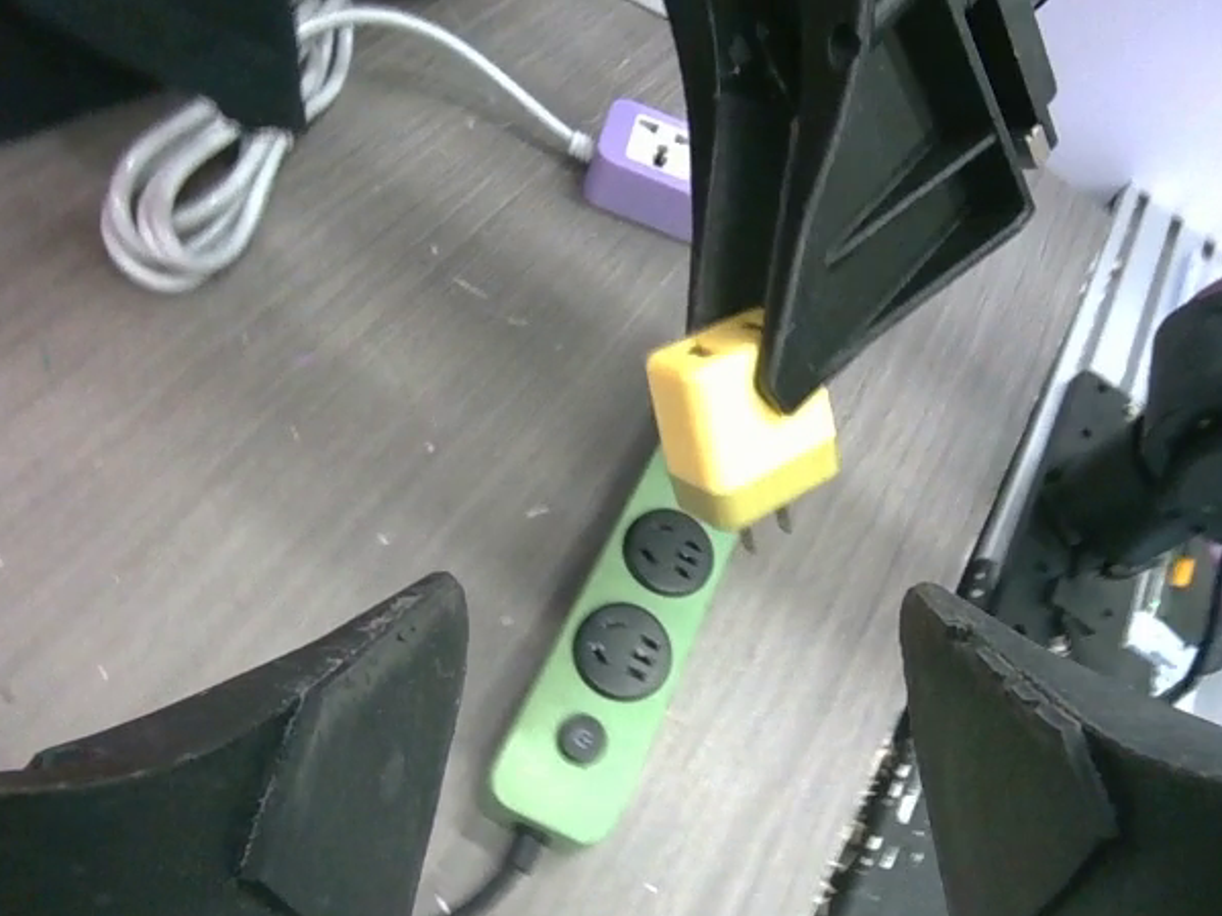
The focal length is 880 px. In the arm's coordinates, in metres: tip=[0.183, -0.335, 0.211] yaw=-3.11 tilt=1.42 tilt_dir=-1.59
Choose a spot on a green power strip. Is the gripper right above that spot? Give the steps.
Green power strip: at (566, 772)
Spot straight below the gripper: (521, 795)
Gap right in the picture ≈ 0.014 m
Gap up in the picture ≈ 0.008 m
Picture right, in the arm's axes = (cos(yaw), sin(yaw)) = (cos(-3.11), sin(-3.11)) = (-1.000, -0.032)
Picture up, in the arm's axes = (-sin(yaw), cos(yaw)) = (0.032, -1.000)
Move = gap right × picture right + gap up × picture up = 0.014 × (-1.000, -0.032) + 0.008 × (0.032, -1.000) = (-0.014, -0.008) m
Goal = tip + move = (0.183, -0.335) + (-0.014, -0.008) = (0.169, -0.343) m
Length of the move = √((-0.014)² + (-0.008)²) = 0.016 m
Lined up (within 0.02 m)? 0.016 < 0.02, so yes
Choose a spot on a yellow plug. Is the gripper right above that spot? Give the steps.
Yellow plug: at (751, 455)
Spot straight below the gripper: (521, 795)
Gap right in the picture ≈ 0.029 m
Gap up in the picture ≈ 0.056 m
Picture right, in the arm's axes = (cos(yaw), sin(yaw)) = (cos(-3.11), sin(-3.11)) = (-1.000, -0.032)
Picture up, in the arm's axes = (-sin(yaw), cos(yaw)) = (0.032, -1.000)
Move = gap right × picture right + gap up × picture up = 0.029 × (-1.000, -0.032) + 0.056 × (0.032, -1.000) = (-0.027, -0.057) m
Goal = tip + move = (0.183, -0.335) + (-0.027, -0.057) = (0.156, -0.392) m
Length of the move = √((-0.027)² + (-0.057)²) = 0.063 m
Lined up (within 0.02 m)? 0.063 ≥ 0.02, so no
